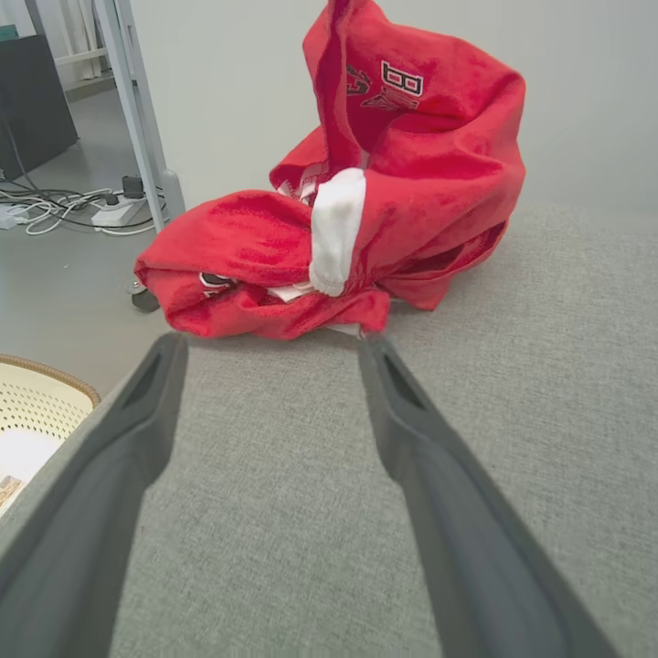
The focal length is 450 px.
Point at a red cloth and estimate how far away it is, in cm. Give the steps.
Location: (419, 99)
Opposite edges: (257, 333), (471, 45)
Size in pixels = √((471 − 257)² + (333 − 45)²) = 359 px
Real size ≈ 20.4 cm
Depth = focal length × real size / size in pixels = 450 × 20.4 / 359 = 25.6 cm
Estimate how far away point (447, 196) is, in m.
0.206
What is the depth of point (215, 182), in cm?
92.1
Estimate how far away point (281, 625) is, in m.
0.156
